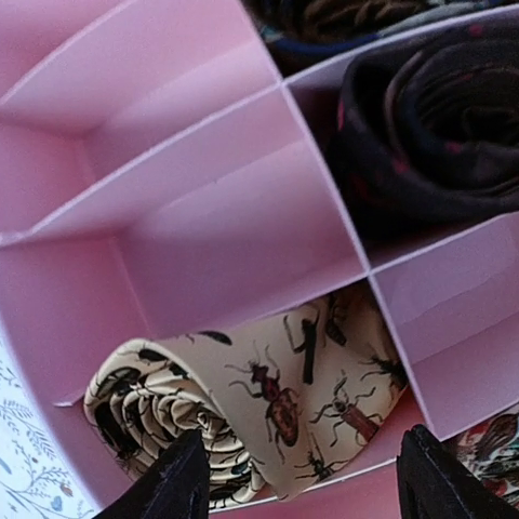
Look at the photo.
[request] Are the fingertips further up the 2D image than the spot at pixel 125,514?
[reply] yes
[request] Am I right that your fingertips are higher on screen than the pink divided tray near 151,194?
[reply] no
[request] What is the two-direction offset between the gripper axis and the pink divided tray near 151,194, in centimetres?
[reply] left: 6.3cm, then up: 4.9cm
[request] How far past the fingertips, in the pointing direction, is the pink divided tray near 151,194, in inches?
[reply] 3.2in
